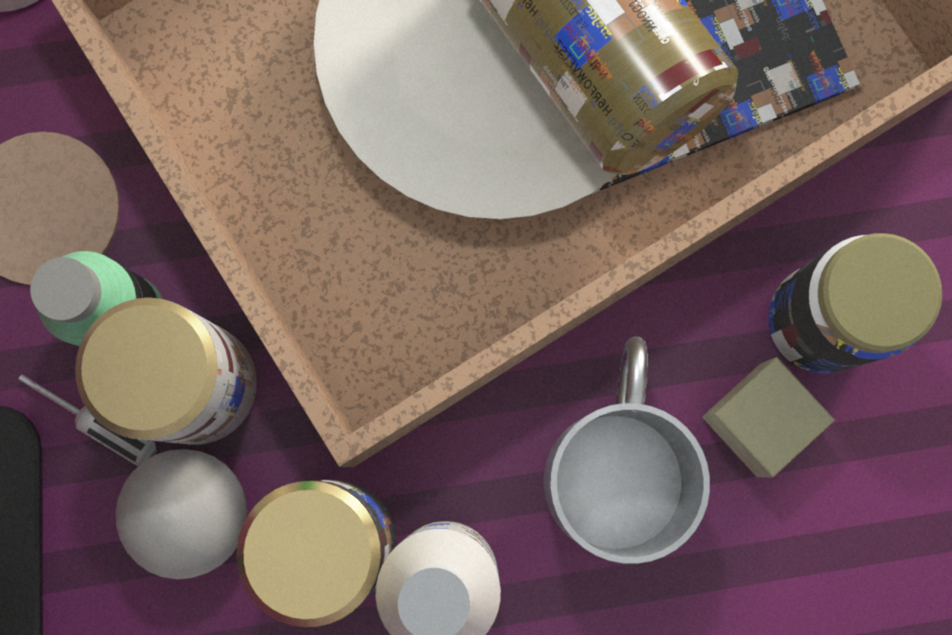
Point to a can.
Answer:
(164, 374)

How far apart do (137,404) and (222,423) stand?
0.07 meters

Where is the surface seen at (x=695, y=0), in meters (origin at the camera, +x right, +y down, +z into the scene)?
(0.122, -0.176, 0.772)

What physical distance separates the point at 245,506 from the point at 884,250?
34.5 cm

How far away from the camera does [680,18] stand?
677 mm

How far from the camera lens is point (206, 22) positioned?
0.78 metres

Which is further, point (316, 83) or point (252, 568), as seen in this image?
point (316, 83)

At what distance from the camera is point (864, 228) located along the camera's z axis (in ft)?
2.53

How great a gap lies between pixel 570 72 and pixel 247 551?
27.7 cm

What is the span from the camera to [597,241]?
0.77 m

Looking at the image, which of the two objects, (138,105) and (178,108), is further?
(178,108)

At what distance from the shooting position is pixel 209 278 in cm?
76.9

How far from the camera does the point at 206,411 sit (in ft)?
2.14

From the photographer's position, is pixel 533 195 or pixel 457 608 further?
pixel 533 195

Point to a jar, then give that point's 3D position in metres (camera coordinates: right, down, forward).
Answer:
(855, 304), at (0.176, -0.006, 0.643)

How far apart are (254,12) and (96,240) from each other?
156 mm

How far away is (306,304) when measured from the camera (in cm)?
76.4

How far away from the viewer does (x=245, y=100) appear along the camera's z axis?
2.549 feet

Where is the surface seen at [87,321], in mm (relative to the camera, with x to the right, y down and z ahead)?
(-188, 2, 671)
